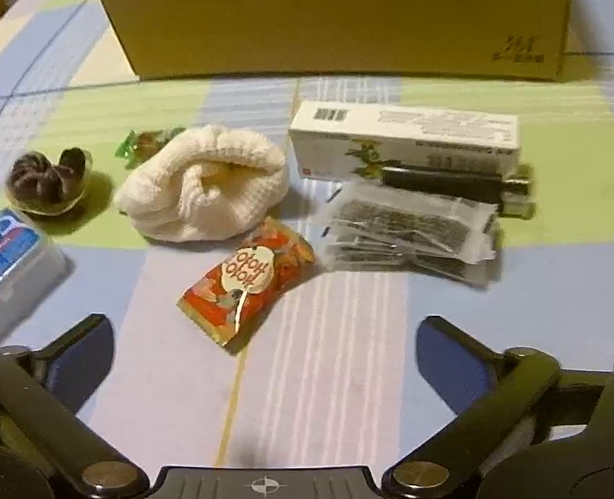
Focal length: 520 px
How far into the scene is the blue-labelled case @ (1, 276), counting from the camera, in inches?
10.2 in

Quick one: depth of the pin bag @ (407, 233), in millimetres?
247 mm

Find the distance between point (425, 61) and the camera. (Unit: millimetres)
342 mm

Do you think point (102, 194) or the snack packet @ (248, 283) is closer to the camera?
the snack packet @ (248, 283)

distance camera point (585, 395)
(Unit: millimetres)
82 mm

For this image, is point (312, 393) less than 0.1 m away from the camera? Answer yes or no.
no

